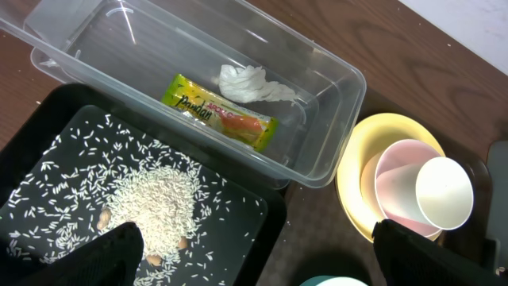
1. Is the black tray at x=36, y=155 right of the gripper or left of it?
From what I can see, left.
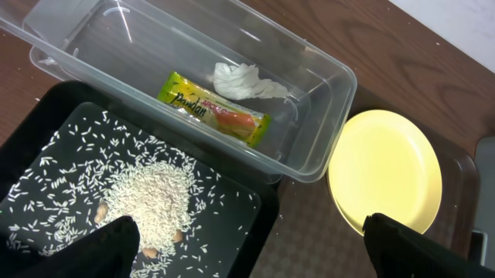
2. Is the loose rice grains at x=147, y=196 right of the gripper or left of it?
From what I can see, left.
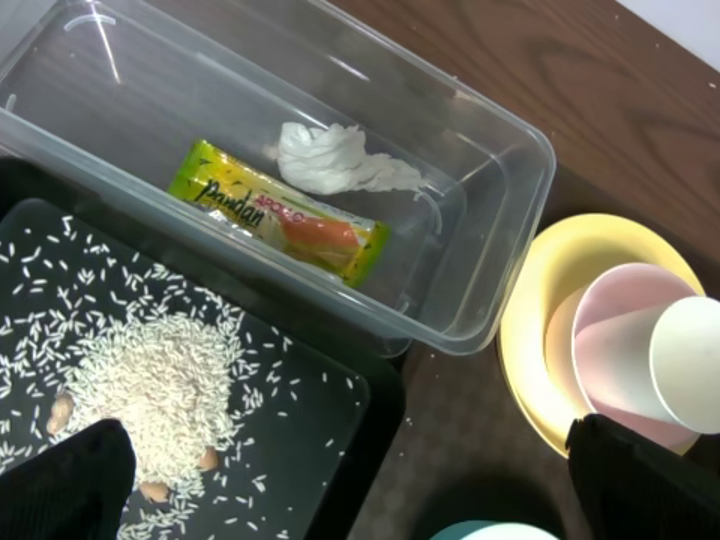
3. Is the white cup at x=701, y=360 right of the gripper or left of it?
From what I can see, right.
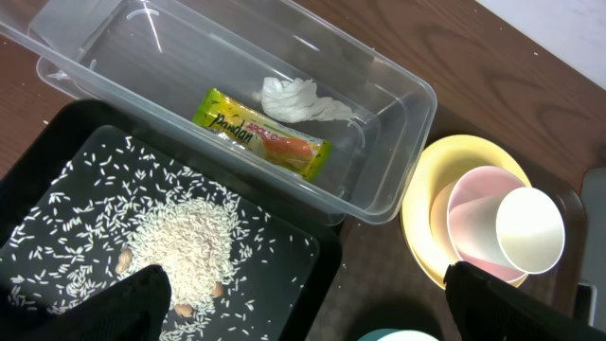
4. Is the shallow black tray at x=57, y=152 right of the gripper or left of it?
From what I can see, left.
